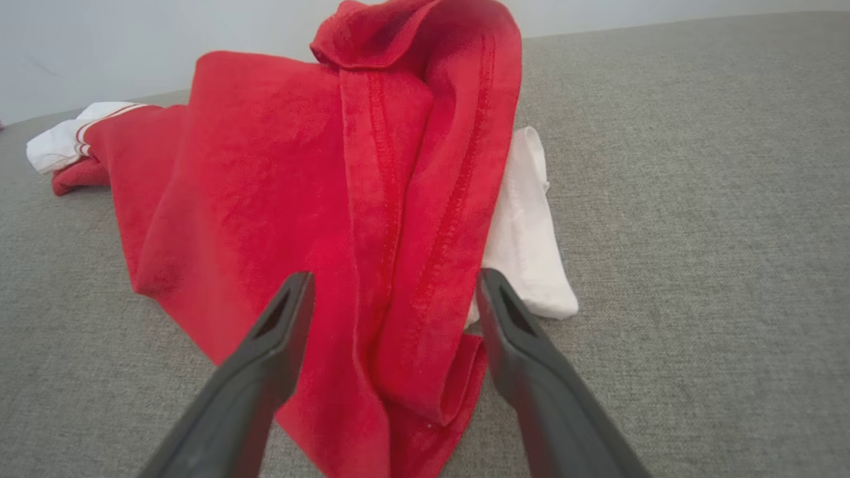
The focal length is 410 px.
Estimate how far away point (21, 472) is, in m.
0.16
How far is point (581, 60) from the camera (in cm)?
29.0
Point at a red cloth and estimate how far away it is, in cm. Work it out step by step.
Position in the image: (322, 167)
Endpoints: (212, 359), (520, 41)
Apparent size = √((520 - 212)² + (359 - 41)²) = 443 px
Physical size ≈ 18.3 cm
Depth = focal length · physical size / apparent size = 410 · 18.3 / 443 = 16.9 cm
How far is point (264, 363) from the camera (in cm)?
8.1
